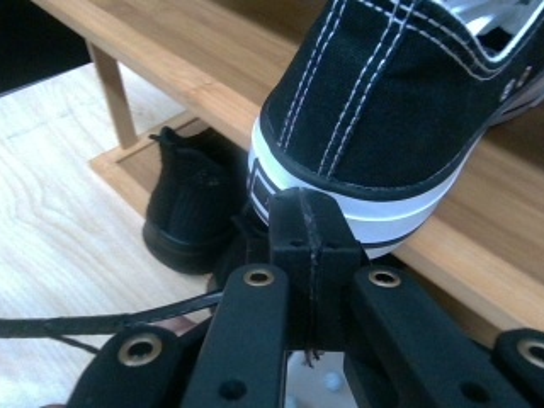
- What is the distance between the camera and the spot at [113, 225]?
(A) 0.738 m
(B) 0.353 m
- B
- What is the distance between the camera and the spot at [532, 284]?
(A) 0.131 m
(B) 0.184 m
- A
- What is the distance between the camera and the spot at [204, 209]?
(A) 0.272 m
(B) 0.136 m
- A
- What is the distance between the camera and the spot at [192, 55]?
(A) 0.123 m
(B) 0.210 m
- B
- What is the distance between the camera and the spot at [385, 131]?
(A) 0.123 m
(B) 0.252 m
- A
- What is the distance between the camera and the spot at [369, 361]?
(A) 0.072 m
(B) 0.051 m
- A
